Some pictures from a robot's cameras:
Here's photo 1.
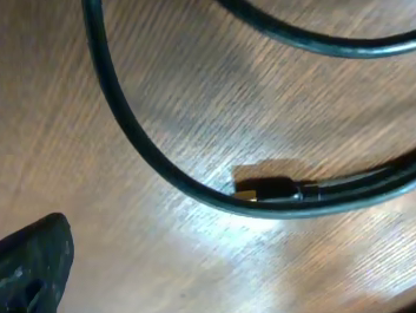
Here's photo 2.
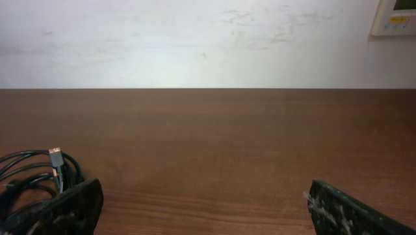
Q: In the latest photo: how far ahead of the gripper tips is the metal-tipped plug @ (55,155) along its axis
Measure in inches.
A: The metal-tipped plug @ (55,155) is 6.4 inches ahead.
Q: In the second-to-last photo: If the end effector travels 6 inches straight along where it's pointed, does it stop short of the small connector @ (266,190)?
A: no
